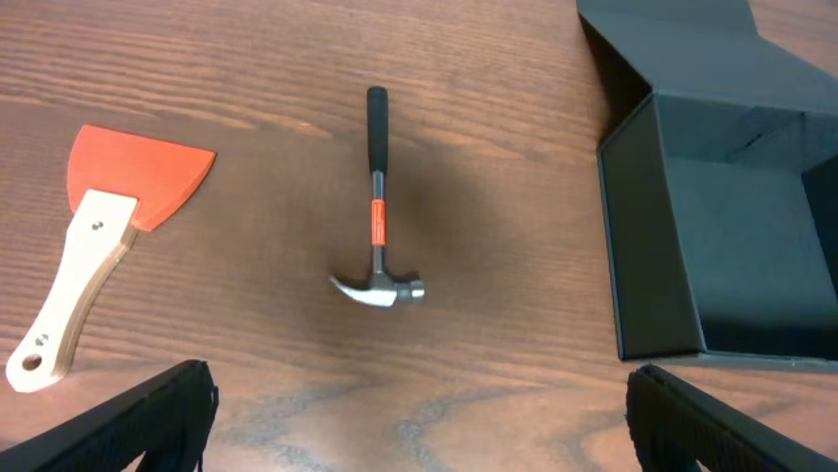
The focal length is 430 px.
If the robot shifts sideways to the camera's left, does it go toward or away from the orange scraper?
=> toward
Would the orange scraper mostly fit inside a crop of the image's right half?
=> no
